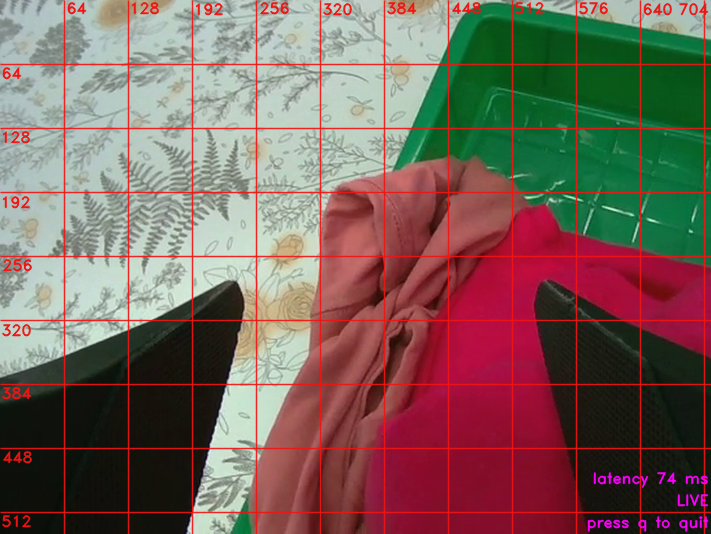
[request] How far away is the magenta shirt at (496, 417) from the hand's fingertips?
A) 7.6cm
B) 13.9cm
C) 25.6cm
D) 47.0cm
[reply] A) 7.6cm
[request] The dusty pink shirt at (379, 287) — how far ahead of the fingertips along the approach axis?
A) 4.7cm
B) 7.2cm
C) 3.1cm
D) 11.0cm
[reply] A) 4.7cm
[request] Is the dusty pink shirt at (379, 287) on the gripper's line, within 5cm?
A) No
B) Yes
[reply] A) No
